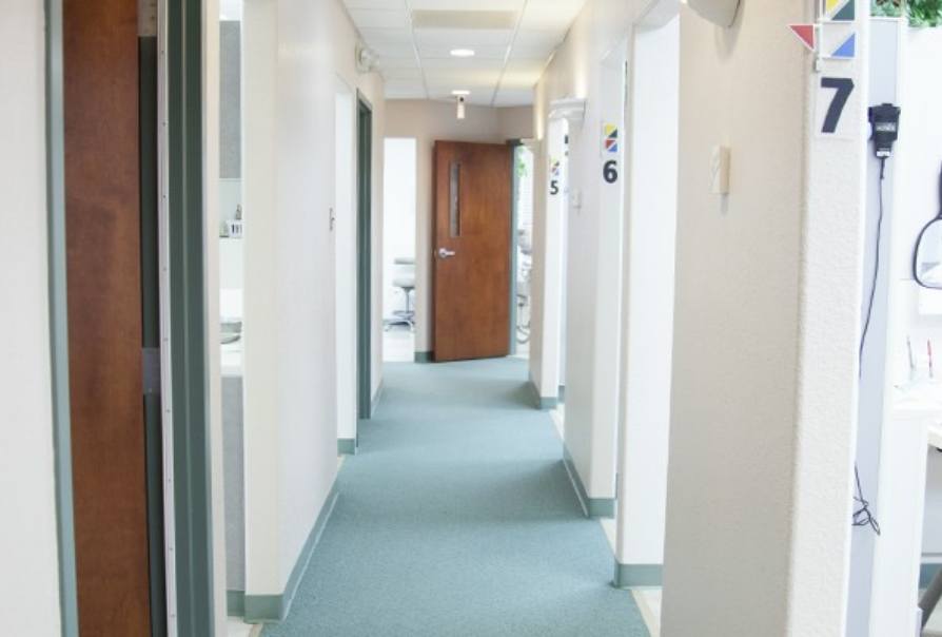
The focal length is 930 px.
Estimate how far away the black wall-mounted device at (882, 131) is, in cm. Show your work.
Edge pixels: (884, 102), (884, 159)
Real span: about 11.1 cm
Span in pixels = 159 - 102 = 57 px
Distance = focal length * real span / span in pixels = 930 * 11.1 / 57 = 181.1 cm
